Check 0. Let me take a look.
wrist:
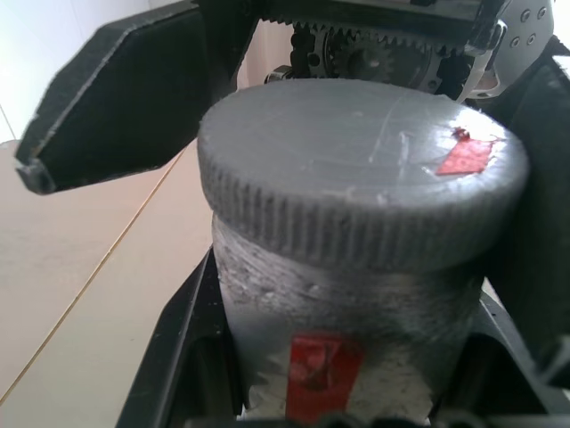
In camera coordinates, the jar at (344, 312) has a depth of 5.4 cm.
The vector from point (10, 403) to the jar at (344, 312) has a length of 29.3 cm.
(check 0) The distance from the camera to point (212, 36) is 7.7 cm.
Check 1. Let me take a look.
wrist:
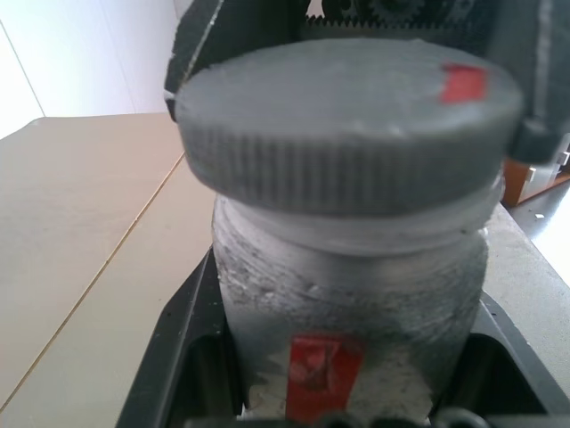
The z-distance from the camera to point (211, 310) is 6.3 cm.
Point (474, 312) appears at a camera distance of 6.0 cm.
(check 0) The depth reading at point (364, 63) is 9.4 cm.
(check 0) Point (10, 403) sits 23.6 cm from the camera.
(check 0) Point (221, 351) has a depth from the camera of 6.1 cm.
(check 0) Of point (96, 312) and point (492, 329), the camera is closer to point (492, 329).
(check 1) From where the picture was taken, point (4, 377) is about 24.6 cm away.
